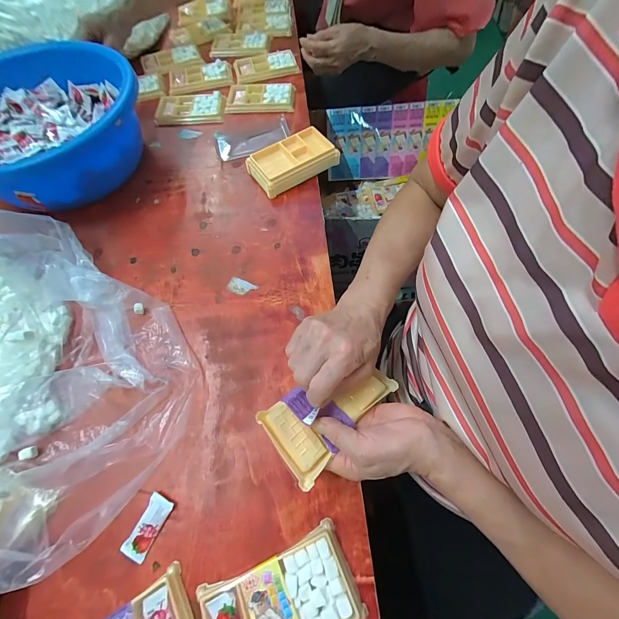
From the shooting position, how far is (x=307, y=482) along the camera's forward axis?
260 mm

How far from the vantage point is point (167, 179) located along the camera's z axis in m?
0.517

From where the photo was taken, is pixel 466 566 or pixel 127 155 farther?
pixel 127 155

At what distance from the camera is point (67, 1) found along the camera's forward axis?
1.938 ft

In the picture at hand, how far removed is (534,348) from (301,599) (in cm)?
28.9

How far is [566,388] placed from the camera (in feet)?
0.533

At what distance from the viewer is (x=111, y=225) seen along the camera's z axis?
47.9 centimetres

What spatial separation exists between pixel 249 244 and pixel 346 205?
433 mm

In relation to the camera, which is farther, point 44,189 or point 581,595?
point 44,189

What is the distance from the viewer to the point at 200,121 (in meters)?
0.574

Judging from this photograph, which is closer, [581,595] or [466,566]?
[581,595]

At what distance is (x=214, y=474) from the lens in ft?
1.037

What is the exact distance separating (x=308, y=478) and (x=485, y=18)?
908 mm

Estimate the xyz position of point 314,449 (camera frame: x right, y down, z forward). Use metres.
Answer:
(0.005, 0.131, 0.272)

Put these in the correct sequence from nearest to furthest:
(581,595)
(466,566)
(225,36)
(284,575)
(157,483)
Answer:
(581,595) → (284,575) → (157,483) → (466,566) → (225,36)

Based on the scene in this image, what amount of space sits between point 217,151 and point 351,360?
0.477 meters

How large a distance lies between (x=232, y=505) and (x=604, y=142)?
39.8 cm

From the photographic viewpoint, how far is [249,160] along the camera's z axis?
0.489 meters

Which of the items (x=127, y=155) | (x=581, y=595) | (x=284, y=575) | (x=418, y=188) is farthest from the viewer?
(x=127, y=155)

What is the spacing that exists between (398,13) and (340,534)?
1018 mm

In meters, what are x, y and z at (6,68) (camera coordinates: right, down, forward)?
(-0.523, -0.415, 0.504)

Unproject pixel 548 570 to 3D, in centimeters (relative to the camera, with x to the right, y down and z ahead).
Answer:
(17.5, 19.0, 21.4)

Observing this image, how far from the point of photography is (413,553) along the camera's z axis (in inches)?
17.91
